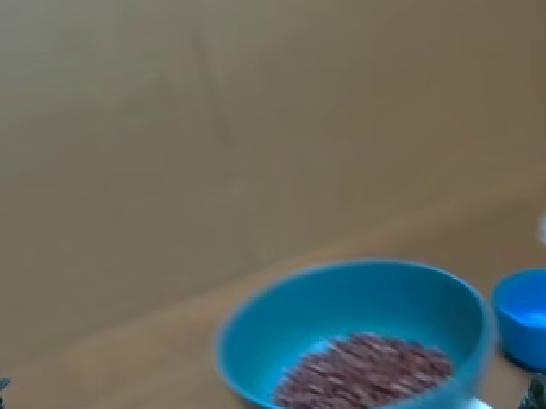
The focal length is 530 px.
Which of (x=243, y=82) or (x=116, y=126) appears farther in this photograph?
(x=243, y=82)

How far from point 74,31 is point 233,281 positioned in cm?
33.0

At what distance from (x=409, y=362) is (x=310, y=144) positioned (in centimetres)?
38.6

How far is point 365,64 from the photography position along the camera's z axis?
700mm

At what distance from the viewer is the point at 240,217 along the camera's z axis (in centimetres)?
65.9

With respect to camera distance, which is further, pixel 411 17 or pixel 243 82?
pixel 411 17

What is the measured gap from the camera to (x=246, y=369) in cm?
35.2

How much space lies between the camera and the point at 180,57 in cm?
59.2

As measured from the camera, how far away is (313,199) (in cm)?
70.2

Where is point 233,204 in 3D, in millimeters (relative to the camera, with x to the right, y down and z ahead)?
(-48, 1, 652)

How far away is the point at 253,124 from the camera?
25.39 inches

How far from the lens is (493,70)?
0.80 m

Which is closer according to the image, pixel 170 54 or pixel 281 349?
pixel 281 349

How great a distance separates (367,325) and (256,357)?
90 millimetres

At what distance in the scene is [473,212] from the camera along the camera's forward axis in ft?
2.31

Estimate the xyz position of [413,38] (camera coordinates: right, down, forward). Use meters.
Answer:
(0.189, -0.224, 0.727)

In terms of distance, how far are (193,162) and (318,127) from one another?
0.564 feet
